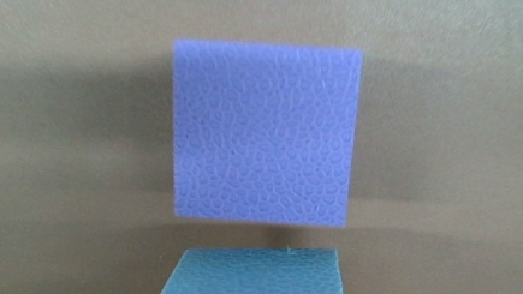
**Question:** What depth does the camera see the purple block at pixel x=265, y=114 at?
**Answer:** 147 millimetres.

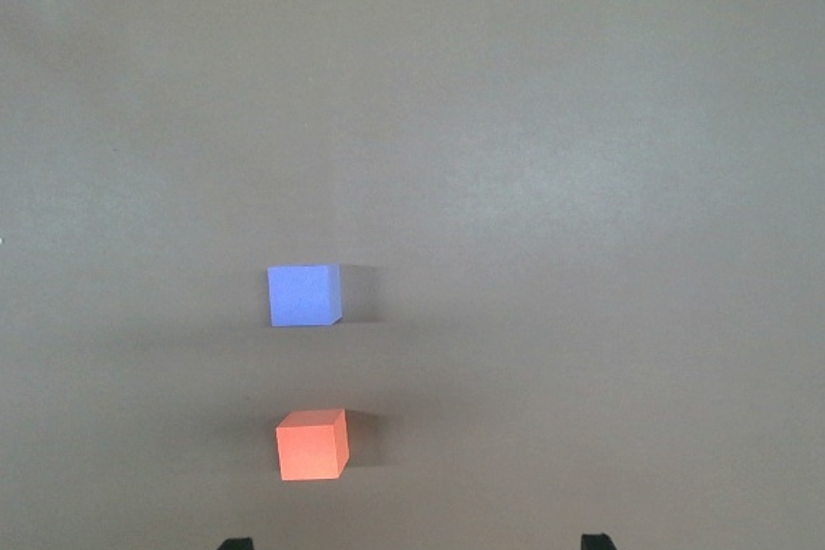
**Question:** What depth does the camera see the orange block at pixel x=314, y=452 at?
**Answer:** 584 millimetres.

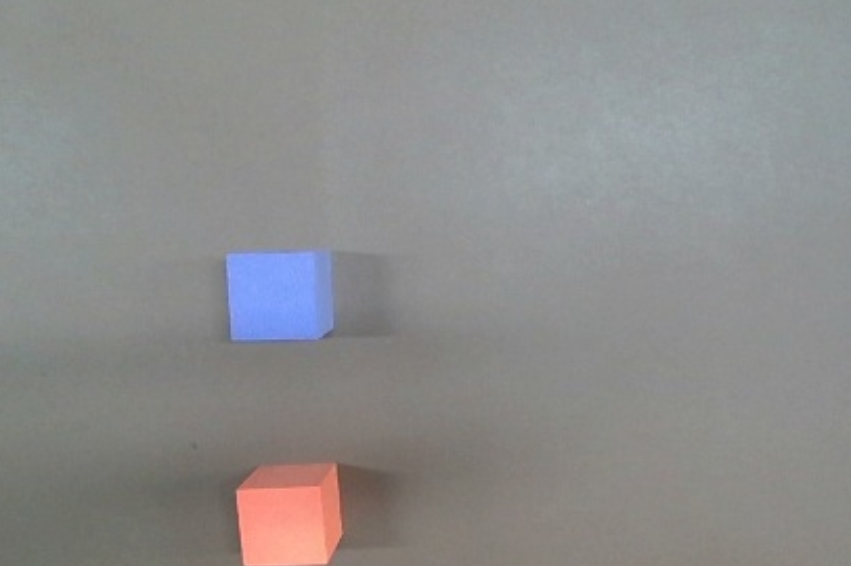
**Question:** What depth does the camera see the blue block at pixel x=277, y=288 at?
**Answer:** 555 millimetres.

